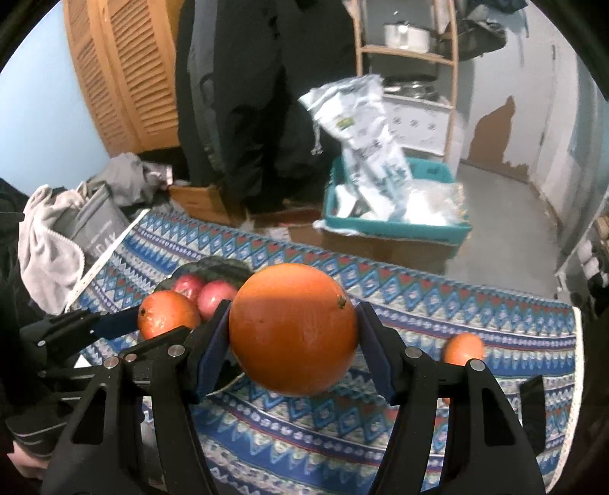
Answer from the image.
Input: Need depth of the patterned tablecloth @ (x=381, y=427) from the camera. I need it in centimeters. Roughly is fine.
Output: 23 centimeters
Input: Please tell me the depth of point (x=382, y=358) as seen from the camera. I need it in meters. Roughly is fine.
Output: 0.08 meters
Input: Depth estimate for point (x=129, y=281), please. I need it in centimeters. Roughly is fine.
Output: 45 centimeters
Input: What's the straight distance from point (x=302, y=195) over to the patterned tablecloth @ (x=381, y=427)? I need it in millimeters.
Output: 815 millimeters
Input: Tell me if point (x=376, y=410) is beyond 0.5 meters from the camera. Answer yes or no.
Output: no
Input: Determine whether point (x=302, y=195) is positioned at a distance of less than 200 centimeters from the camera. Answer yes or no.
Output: yes
